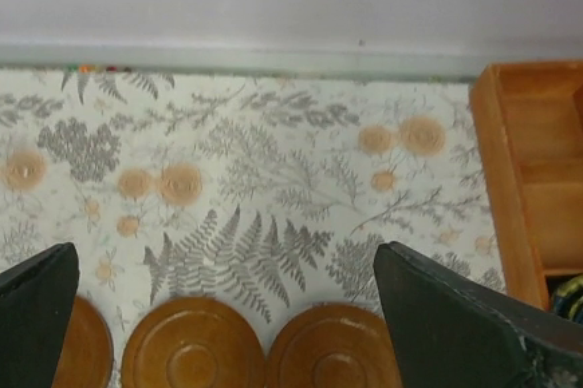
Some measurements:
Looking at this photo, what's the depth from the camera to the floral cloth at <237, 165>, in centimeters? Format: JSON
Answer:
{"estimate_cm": 46.2}
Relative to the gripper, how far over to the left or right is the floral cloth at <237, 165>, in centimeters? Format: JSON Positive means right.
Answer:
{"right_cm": 0.8}
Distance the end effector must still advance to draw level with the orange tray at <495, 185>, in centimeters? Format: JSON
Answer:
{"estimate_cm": 19.1}
